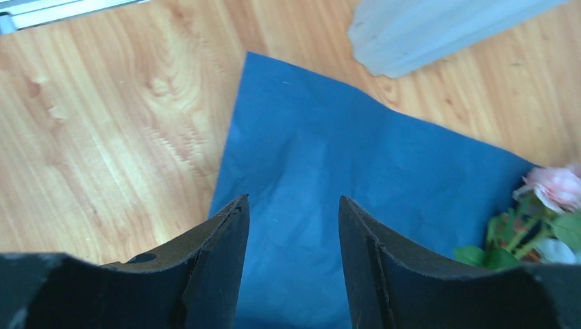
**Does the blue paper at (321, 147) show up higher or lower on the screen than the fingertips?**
Higher.

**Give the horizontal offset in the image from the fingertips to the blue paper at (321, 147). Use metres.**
Right by 0.023 metres.

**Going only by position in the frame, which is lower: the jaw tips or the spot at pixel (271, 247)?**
The spot at pixel (271, 247).

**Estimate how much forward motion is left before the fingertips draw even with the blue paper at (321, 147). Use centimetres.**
9.4 centimetres.

